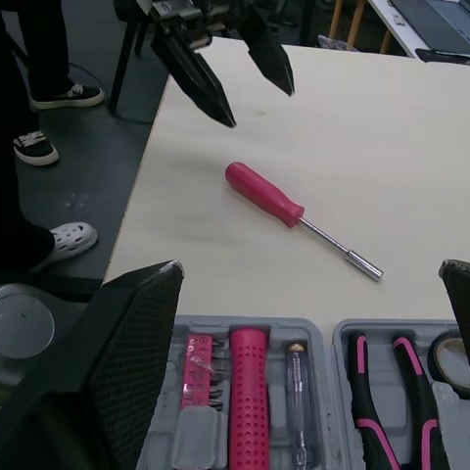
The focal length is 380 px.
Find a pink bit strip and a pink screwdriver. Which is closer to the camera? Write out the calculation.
Pink bit strip: at (399, 342), depth ≈ 26.2 cm
Pink screwdriver: at (241, 176), depth ≈ 35.7 cm
Depths: 26.2 < 35.7
Closer to the camera: pink bit strip
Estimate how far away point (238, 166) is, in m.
0.363
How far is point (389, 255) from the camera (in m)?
0.338
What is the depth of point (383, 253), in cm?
33.9
